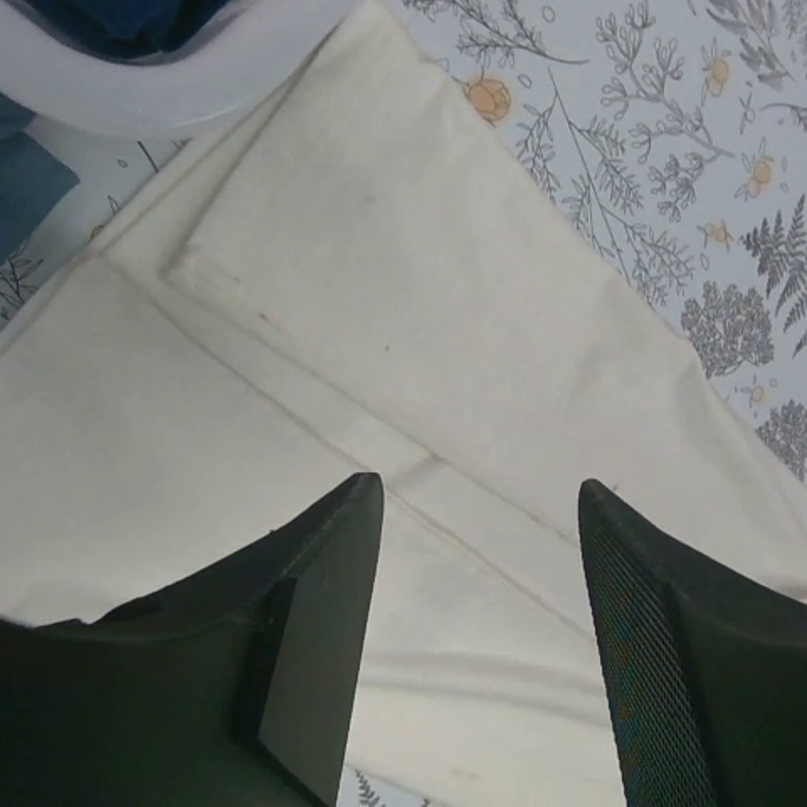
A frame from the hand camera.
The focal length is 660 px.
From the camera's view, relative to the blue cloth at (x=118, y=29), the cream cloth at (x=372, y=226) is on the right.
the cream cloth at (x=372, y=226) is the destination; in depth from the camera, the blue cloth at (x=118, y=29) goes farther
